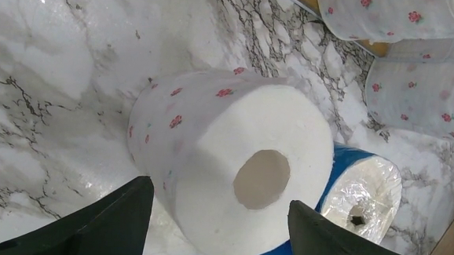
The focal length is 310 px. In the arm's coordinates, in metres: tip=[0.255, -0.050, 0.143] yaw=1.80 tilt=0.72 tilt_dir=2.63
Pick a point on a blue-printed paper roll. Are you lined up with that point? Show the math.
Blue-printed paper roll: at (360, 200)
Spot straight below the gripper: (200, 194)
Offset right in the picture: about 0.154 m
Offset up in the picture: about -0.048 m
Picture right, in the arm's axes = (cos(yaw), sin(yaw)) = (cos(1.80), sin(1.80)) = (-0.227, 0.974)
Picture up, in the arm's axes = (-sin(yaw), cos(yaw)) = (-0.974, -0.227)
Move = offset right * picture right + offset up * picture up = 0.154 * (-0.227, 0.974) + (-0.048) * (-0.974, -0.227) = (0.012, 0.161) m
New position = tip + move = (0.255, -0.050) + (0.012, 0.161) = (0.267, 0.111) m
Length of the move = sqrt(0.012^2 + 0.161^2) = 0.161 m
Lined up (within 0.02 m)? 0.161 >= 0.02, so no
